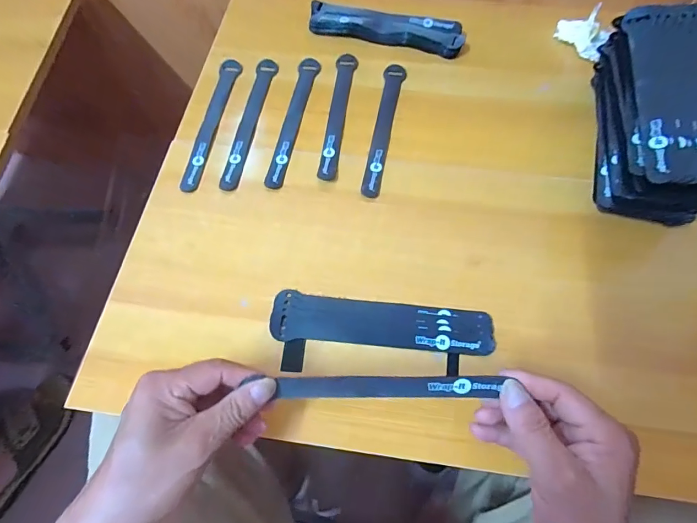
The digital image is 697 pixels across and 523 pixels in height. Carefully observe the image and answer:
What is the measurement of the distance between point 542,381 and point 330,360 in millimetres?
172

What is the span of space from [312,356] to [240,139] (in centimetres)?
26.8

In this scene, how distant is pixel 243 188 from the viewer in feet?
1.42

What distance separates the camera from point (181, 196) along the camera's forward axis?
430 mm

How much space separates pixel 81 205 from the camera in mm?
1018

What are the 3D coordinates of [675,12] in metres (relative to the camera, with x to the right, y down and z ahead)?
(0.313, -0.237, 0.378)

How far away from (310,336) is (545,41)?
1.624 feet

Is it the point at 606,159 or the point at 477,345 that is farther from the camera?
the point at 606,159

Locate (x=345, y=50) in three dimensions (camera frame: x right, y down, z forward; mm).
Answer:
(-4, -276, 517)

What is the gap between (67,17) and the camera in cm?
57.4

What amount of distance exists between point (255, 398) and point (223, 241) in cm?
18.6

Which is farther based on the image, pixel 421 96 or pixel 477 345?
pixel 421 96

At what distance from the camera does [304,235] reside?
1.353 ft

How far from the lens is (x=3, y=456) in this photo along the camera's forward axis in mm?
738

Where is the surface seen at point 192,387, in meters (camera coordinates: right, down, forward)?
(-0.102, 0.083, 0.261)

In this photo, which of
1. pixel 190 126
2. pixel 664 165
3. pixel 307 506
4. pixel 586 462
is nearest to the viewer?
pixel 586 462

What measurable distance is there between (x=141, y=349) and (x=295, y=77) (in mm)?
366

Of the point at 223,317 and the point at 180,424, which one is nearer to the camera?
the point at 180,424

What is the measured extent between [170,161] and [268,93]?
14.7 centimetres

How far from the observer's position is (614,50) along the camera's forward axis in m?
0.42

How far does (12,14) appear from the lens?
0.58m

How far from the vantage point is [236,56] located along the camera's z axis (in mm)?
512

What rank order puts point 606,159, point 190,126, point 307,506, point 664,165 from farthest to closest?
point 307,506, point 190,126, point 606,159, point 664,165
